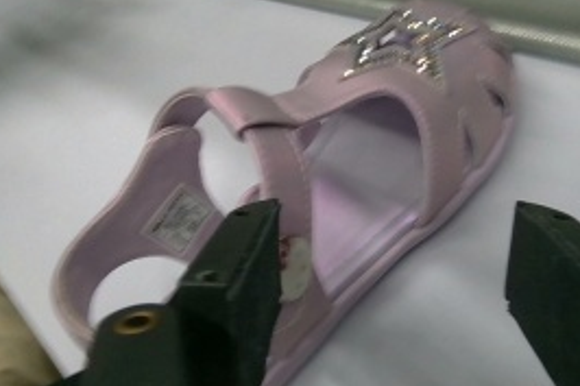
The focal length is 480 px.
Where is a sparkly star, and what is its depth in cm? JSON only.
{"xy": [404, 40], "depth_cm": 15.8}
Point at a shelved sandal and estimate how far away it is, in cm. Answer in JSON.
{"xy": [376, 142], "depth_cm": 19.5}
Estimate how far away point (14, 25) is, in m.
0.384
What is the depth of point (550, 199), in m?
0.158
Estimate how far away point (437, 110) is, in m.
0.145
